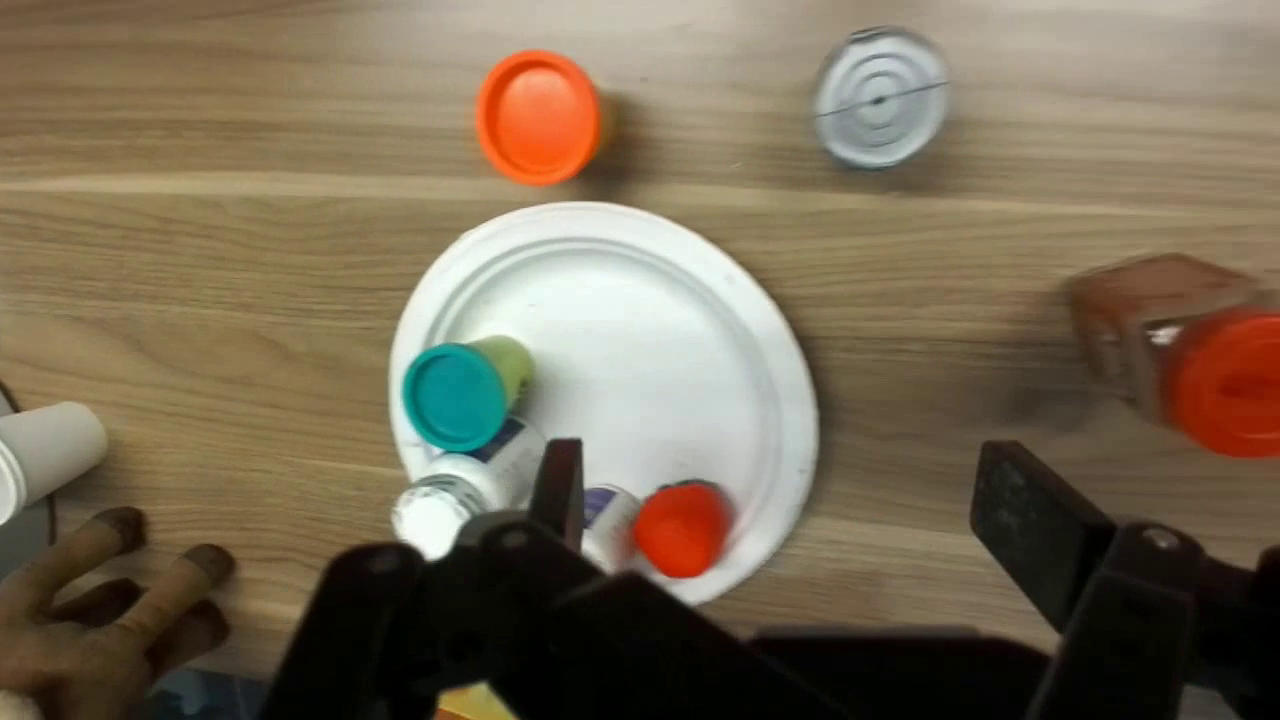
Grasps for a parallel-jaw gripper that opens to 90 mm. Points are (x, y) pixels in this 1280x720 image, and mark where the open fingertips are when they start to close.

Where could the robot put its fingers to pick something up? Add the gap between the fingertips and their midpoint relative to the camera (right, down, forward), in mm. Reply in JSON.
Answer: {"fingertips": [[560, 207], [565, 33]], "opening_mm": 71, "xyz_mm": [-35, -104, 316]}

